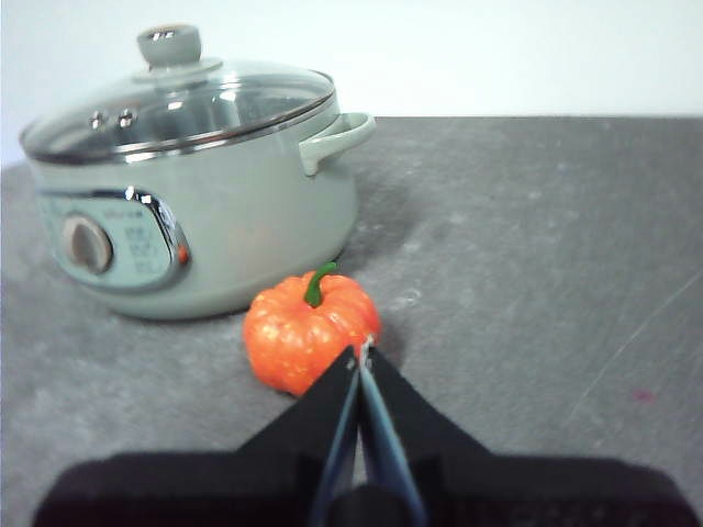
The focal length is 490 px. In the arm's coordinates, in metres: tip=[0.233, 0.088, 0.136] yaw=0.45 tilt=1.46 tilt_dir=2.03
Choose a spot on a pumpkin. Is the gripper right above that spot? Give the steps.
Pumpkin: pixel (302, 335)
Going straight down, the gripper lands: below the picture
Gap right in the picture ≈ -0.040 m
Gap up in the picture ≈ 0.118 m
Picture right, in the arm's axes = (cos(yaw), sin(yaw)) = (cos(0.45), sin(0.45)) = (0.900, 0.435)
Picture up, in the arm's axes = (-sin(yaw), cos(yaw)) = (-0.435, 0.900)
Move = gap right × picture right + gap up × picture up = -0.040 × (0.900, 0.435) + 0.118 × (-0.435, 0.900) = (-0.087, 0.089) m
New position = tip + move = (0.233, 0.088) + (-0.087, 0.089) = (0.146, 0.177) m
Length of the move = √((-0.087)² + 0.089²) = 0.124 m
Lined up (within 0.02 m)? 0.124 ≥ 0.02, so no
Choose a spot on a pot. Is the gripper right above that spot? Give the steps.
Pot: pixel (199, 210)
Going straight down, the gripper lands: below the picture
Gap right in the picture ≈ -0.105 m
Gap up in the picture ≈ 0.190 m
Picture right, in the arm's axes = (cos(yaw), sin(yaw)) = (cos(0.45), sin(0.45)) = (0.900, 0.435)
Picture up, in the arm's axes = (-sin(yaw), cos(yaw)) = (-0.435, 0.900)
Move = gap right × picture right + gap up × picture up = -0.105 × (0.900, 0.435) + 0.190 × (-0.435, 0.900) = (-0.177, 0.125) m
New position = tip + move = (0.233, 0.088) + (-0.177, 0.125) = (0.056, 0.213) m
Length of the move = √((-0.177)² + 0.125²) = 0.217 m
Lined up (within 0.02 m)? 0.217 ≥ 0.02, so no
